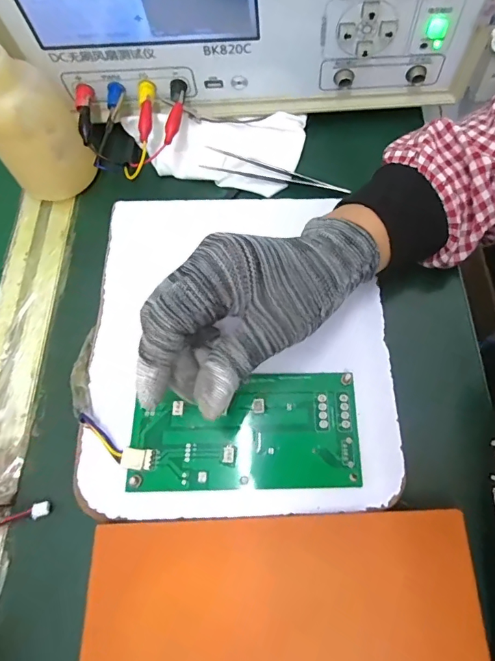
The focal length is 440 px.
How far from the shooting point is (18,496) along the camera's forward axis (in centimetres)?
29.7

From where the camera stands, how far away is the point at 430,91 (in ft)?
1.10

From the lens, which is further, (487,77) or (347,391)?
(487,77)

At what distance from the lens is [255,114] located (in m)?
0.35

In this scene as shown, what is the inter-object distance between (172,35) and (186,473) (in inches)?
11.54

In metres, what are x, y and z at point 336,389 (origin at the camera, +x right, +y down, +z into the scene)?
(0.058, 0.034, 0.283)

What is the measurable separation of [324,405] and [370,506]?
60 mm

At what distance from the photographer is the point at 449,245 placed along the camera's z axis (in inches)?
10.93

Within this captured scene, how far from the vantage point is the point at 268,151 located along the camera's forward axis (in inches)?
13.59

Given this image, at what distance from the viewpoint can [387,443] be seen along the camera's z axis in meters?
0.28

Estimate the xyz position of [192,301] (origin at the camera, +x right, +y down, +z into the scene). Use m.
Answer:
(-0.025, -0.016, 0.217)

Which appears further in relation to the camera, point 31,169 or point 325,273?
point 31,169

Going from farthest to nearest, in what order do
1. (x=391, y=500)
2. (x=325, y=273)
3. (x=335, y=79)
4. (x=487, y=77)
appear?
(x=487, y=77) > (x=335, y=79) > (x=391, y=500) > (x=325, y=273)

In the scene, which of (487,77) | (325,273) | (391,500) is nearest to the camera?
(325,273)

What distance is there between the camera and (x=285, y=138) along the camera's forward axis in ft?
1.13

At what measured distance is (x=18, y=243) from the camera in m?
0.35

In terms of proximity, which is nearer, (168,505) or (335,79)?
(168,505)

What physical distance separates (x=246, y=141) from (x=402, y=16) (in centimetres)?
14.7

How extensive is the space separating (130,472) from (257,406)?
3.16 inches

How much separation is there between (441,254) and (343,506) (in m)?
0.17

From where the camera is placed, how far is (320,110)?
0.35 m

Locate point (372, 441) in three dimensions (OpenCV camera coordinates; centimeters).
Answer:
(7.9, 6.5, 27.9)
